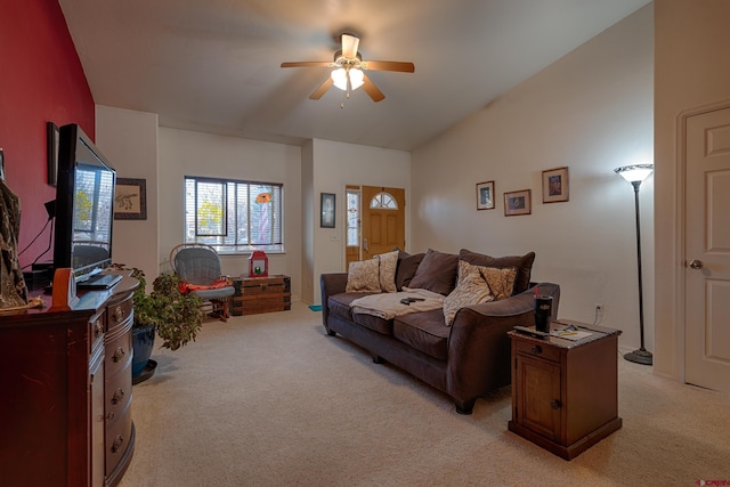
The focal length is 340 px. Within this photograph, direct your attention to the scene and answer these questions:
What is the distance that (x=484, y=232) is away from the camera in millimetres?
4914

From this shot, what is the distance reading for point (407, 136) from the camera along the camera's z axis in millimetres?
5695

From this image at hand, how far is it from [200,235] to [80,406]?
4.31 m

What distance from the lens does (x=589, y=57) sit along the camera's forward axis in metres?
3.70

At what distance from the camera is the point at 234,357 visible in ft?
10.6

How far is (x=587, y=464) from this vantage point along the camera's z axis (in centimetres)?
170

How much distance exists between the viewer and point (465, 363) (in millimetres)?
2131

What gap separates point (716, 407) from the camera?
2.25 meters

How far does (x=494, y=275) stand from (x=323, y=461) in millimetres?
1781

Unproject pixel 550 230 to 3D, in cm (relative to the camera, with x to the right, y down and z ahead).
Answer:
(223, -15, 410)

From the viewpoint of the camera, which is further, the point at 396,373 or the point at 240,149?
the point at 240,149

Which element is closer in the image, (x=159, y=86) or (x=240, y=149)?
(x=159, y=86)

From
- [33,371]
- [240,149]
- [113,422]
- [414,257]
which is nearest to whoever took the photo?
[33,371]

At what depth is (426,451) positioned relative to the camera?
182 cm

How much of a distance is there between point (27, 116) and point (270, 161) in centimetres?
358

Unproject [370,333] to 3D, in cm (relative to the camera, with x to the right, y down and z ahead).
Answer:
(5, 82, 309)

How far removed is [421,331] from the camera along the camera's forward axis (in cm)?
246

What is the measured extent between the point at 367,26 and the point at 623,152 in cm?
281

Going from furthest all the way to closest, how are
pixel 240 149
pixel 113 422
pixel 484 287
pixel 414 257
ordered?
pixel 240 149 > pixel 414 257 > pixel 484 287 > pixel 113 422

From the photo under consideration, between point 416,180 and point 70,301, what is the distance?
559 centimetres

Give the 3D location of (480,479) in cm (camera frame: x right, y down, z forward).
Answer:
(54, 111, 160)

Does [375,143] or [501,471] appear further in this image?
[375,143]

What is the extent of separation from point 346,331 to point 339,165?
10.1 feet
